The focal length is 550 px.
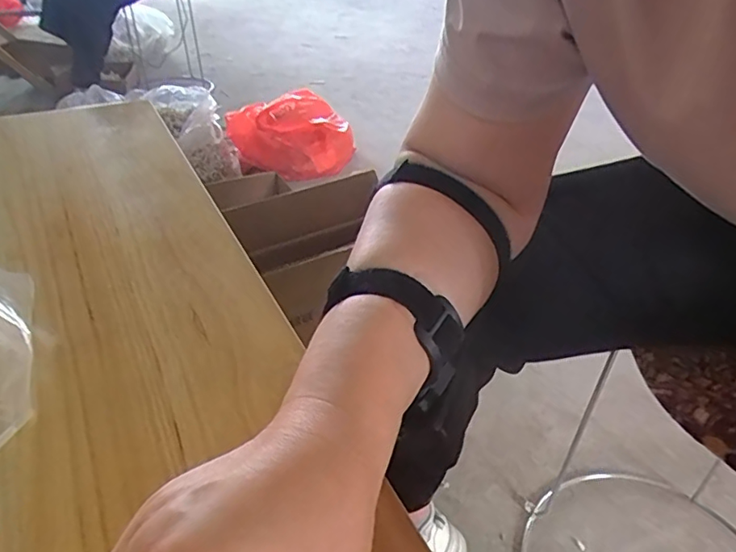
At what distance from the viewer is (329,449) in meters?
0.203

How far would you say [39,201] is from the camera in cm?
49.4

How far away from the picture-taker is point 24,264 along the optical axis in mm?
408

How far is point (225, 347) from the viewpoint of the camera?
0.350m

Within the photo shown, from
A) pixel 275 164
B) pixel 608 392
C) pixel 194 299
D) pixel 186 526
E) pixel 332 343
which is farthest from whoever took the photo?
pixel 275 164

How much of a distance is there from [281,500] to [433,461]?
0.114 meters

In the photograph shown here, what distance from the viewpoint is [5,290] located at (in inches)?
13.91

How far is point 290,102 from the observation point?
1.618 metres

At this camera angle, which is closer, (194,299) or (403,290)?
(403,290)

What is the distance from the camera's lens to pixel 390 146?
186.3cm

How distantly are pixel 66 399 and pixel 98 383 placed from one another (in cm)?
1.8

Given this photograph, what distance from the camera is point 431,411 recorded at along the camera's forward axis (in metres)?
0.284

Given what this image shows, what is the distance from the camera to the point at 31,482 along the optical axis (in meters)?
0.269

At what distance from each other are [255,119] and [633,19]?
4.890 feet

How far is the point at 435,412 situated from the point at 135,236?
301mm

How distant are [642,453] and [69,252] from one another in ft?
2.865

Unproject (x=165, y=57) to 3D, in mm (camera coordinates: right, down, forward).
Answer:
(-870, -940, 2347)

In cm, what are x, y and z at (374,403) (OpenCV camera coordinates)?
(0.2, 5.2, 22.5)

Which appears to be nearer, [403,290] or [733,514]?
[403,290]

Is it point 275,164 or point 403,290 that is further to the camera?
point 275,164

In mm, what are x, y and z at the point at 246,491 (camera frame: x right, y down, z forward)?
(-42, 74, 187)

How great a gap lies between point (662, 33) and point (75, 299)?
1.237ft

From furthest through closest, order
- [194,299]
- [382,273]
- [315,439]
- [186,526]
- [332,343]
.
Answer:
[194,299], [382,273], [332,343], [315,439], [186,526]
